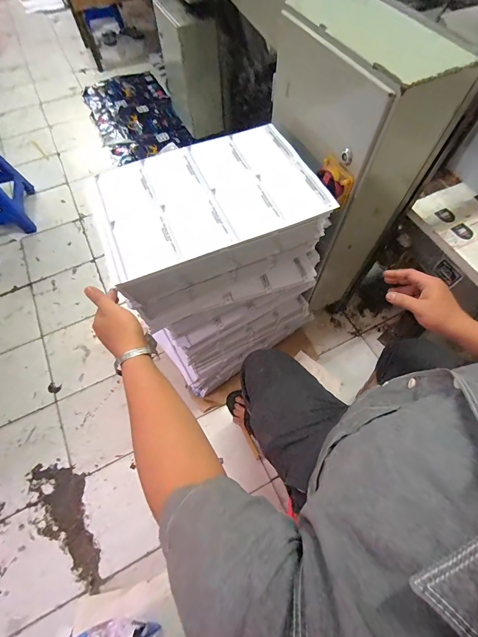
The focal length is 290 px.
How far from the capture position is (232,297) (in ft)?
2.390

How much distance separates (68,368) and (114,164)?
108.4 cm

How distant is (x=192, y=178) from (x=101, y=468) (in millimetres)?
944

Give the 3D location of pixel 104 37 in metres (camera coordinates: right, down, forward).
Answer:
(-0.863, -1.812, 1.855)

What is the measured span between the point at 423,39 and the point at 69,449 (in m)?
1.393

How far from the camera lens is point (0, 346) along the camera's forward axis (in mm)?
1102

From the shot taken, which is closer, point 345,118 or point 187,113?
point 345,118

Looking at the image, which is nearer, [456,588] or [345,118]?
[456,588]

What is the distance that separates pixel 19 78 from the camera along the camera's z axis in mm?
1651

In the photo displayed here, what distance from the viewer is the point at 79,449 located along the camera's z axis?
994 mm

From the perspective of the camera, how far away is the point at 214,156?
25.06 inches

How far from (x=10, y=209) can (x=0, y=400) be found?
31.02 inches

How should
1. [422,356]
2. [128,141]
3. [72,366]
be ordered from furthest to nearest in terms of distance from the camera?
[128,141]
[72,366]
[422,356]

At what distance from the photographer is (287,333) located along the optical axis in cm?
108.0

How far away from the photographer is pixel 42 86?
164.8cm

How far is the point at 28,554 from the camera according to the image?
861 mm

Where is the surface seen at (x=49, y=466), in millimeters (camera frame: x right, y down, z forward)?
(-621, 485, 959)

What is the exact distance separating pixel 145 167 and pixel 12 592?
1190 millimetres

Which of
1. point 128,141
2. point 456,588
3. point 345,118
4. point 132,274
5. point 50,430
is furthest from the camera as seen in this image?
point 128,141

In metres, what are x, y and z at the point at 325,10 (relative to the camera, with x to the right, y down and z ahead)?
(0.170, -0.607, 0.564)

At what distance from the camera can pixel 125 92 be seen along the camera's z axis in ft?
5.693

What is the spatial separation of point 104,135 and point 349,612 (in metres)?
2.011

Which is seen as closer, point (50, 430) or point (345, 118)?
point (345, 118)
